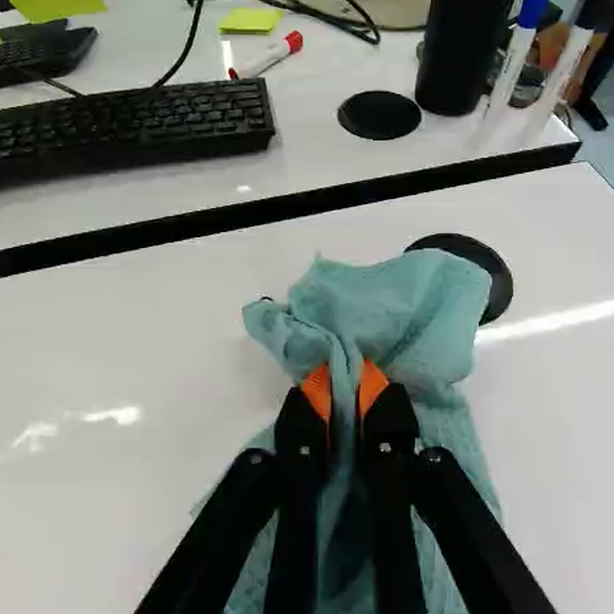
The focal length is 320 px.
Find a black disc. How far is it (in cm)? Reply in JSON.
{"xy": [370, 114], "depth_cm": 34.2}
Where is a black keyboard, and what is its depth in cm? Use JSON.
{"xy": [240, 117], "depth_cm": 30.3}
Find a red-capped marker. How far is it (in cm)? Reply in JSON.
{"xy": [291, 45], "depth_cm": 40.0}
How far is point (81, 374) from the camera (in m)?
0.215
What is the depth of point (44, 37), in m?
0.420
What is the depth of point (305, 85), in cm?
37.6
